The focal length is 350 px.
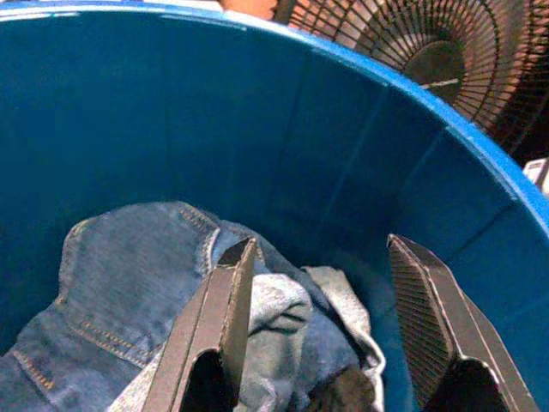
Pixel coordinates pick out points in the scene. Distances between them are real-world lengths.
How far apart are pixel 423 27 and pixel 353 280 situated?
292 mm

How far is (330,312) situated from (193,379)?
19.8 centimetres

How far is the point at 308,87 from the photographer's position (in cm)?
21.5

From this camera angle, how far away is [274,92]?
22.3 cm

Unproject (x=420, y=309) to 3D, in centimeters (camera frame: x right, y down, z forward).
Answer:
(3.4, 2.4, 8.2)

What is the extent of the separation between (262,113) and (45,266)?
7.30 inches

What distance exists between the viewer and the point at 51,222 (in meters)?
0.24

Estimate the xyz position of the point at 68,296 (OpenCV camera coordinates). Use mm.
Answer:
(-142, 62, 237)

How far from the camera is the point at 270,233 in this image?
11.73 inches

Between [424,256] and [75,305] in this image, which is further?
[75,305]

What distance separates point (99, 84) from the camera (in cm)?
20.6

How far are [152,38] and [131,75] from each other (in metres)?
0.03

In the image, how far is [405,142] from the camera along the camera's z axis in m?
0.19

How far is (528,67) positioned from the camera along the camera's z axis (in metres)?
0.38

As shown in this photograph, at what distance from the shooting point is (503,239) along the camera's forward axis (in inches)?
5.90

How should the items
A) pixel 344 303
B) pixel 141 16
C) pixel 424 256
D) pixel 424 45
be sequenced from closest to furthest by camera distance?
pixel 424 256 < pixel 141 16 < pixel 344 303 < pixel 424 45

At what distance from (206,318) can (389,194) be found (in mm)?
167

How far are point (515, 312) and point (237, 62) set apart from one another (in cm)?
19.4

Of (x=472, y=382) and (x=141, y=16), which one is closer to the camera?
(x=472, y=382)

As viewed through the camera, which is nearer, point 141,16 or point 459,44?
point 141,16

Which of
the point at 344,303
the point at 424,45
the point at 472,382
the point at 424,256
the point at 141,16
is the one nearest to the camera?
the point at 472,382

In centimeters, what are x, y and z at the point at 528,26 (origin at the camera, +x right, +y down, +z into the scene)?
(26.1, -18.6, 35.9)

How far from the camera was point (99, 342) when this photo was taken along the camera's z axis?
22.3cm
